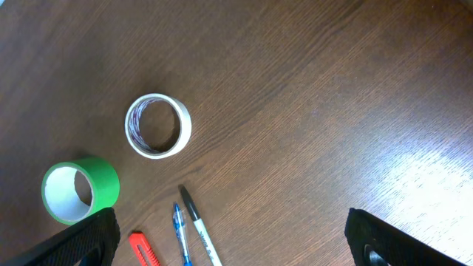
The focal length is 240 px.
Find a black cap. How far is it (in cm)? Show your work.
Location: (189, 204)
Opposite edges: (180, 185), (197, 219)
Apparent span = √((197 - 180)² + (219 - 185)²) = 38 px
Real span ≈ 5.5 cm
Depth = focal length × real span / apparent span = 240 × 5.5 / 38 = 34.7 cm
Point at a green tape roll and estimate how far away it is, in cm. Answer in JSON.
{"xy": [66, 207], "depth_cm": 35.6}
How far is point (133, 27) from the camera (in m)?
0.355
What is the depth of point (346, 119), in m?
0.310
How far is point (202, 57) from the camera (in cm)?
33.9
